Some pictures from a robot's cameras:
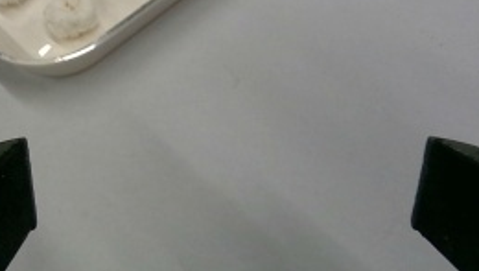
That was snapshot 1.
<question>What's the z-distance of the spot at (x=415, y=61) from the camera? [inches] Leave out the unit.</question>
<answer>7.0</answer>
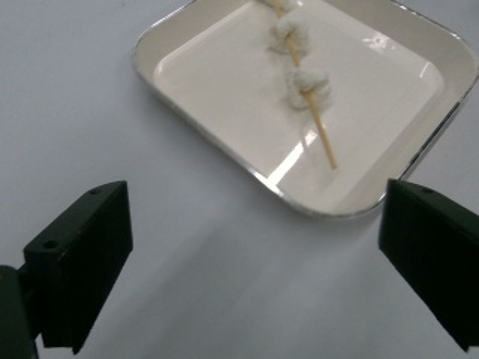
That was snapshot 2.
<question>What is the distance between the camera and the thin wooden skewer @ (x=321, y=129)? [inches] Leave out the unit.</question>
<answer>6.9</answer>
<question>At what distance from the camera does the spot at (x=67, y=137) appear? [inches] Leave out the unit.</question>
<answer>6.5</answer>
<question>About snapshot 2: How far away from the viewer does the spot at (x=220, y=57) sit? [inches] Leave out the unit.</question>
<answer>7.7</answer>
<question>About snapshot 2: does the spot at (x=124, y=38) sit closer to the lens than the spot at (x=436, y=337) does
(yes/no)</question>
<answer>no</answer>
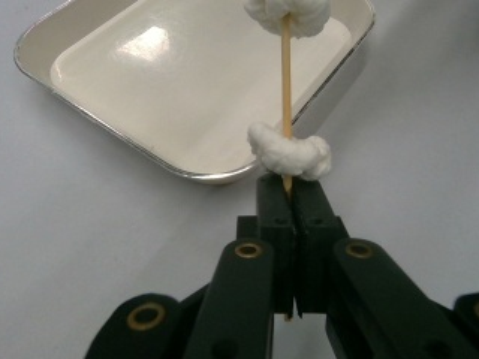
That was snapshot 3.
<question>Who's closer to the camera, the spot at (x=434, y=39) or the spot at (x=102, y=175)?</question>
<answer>spot at (x=102, y=175)</answer>
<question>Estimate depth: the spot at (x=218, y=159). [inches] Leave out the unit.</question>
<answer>5.9</answer>
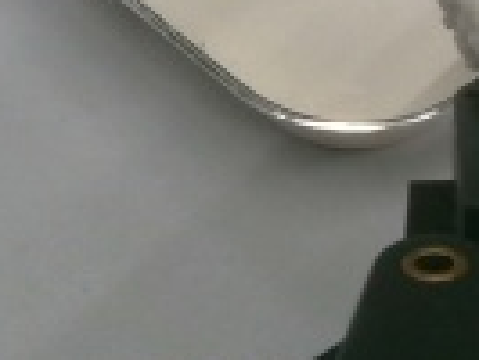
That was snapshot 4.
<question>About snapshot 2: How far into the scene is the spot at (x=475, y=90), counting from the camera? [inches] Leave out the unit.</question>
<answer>7.9</answer>
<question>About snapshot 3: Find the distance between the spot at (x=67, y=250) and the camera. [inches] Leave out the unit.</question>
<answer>5.2</answer>
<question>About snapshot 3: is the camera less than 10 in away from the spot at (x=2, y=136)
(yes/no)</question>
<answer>yes</answer>
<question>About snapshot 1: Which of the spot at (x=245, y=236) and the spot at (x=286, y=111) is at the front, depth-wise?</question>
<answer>spot at (x=245, y=236)</answer>
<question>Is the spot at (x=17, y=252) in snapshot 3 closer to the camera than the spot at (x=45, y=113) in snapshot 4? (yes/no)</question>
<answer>yes</answer>
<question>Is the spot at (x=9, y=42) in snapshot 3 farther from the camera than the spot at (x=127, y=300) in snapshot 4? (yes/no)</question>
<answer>yes</answer>
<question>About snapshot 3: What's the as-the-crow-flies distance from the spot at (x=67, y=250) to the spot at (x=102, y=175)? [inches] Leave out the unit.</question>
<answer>1.4</answer>
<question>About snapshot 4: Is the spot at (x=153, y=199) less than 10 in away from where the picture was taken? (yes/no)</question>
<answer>yes</answer>
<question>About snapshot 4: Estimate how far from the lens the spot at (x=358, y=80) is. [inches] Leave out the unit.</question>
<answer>6.2</answer>
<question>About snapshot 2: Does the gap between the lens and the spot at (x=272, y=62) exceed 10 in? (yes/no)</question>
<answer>no</answer>
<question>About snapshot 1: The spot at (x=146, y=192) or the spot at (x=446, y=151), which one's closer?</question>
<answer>spot at (x=446, y=151)</answer>
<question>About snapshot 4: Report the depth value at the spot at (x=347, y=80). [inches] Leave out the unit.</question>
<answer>6.3</answer>
